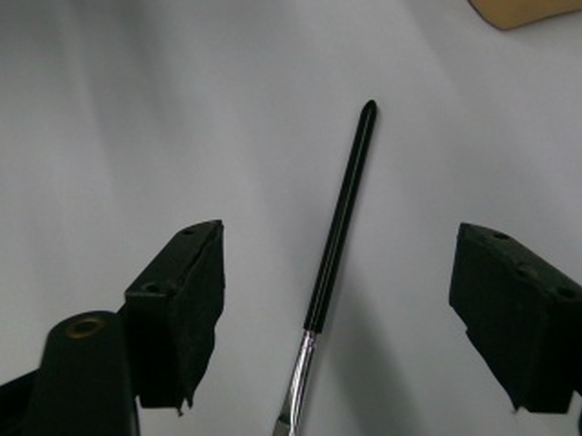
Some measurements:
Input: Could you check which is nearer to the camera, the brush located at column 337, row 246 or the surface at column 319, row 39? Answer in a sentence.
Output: Of the surface at column 319, row 39 and the brush located at column 337, row 246, the one nearer the lens is the brush located at column 337, row 246.
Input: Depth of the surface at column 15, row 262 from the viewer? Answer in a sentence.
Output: The photo places the surface at column 15, row 262 at a depth of 17.6 centimetres.
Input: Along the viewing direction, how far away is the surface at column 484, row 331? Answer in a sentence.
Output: In camera coordinates, the surface at column 484, row 331 has a depth of 8.2 centimetres.
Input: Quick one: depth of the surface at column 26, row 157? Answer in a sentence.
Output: The camera sees the surface at column 26, row 157 at a depth of 19.2 centimetres.
